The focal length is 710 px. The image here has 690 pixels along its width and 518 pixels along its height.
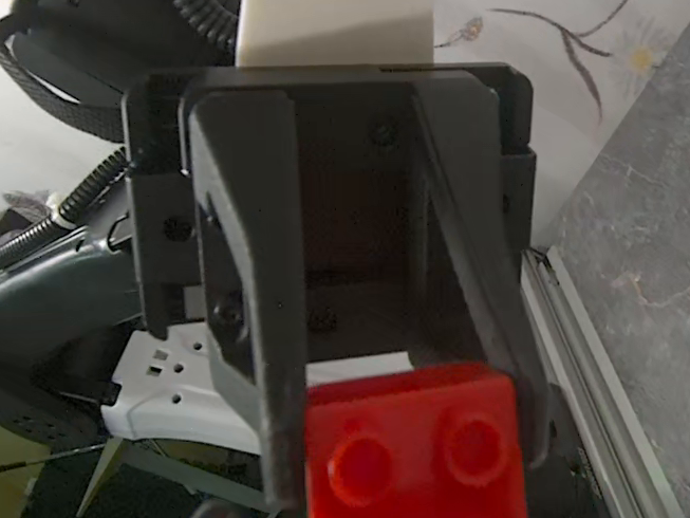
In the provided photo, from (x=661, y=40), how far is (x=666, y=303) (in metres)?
0.299

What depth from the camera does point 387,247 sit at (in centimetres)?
18.4

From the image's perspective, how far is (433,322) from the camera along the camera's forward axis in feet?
0.567

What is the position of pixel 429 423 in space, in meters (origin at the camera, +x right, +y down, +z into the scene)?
(0.013, 0.021, 0.107)

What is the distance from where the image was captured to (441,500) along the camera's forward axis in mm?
106

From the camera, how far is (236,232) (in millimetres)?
135

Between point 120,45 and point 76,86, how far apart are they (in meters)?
0.021

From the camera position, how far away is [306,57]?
16.9 centimetres

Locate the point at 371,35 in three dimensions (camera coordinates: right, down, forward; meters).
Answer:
(0.007, -0.050, 0.167)

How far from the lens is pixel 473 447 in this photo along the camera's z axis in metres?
0.106

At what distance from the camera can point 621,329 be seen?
1.854 ft

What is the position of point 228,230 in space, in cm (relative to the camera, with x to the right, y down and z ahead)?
(-2.1, -0.6, 14.2)

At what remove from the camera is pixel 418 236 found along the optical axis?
6.81 inches

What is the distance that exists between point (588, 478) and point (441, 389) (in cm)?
46.8

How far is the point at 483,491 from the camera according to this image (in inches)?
4.18

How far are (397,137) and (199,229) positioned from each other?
0.048 meters
